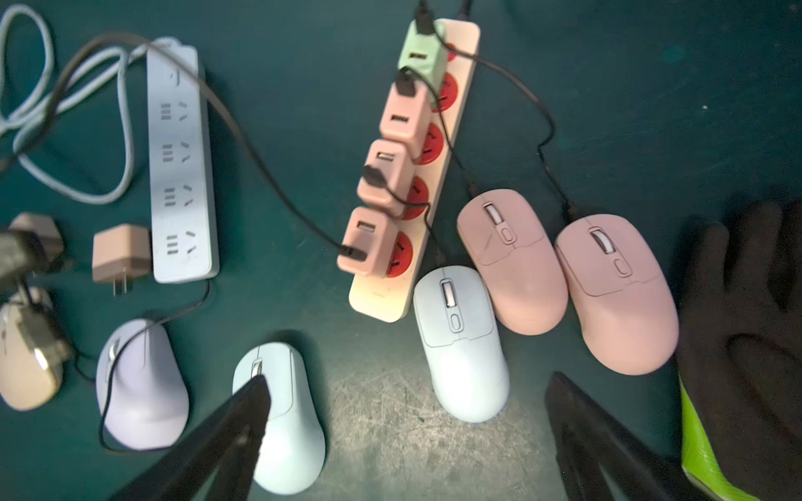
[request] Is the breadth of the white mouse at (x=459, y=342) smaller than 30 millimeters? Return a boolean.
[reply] false
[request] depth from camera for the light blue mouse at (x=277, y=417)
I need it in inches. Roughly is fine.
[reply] 9 inches
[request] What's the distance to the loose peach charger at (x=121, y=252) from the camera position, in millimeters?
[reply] 272 millimeters
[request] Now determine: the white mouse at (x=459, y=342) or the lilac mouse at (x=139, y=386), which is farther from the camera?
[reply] the lilac mouse
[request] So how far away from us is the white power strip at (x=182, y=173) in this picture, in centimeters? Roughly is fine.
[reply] 27 centimeters
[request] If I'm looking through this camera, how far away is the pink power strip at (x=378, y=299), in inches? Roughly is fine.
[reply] 9 inches
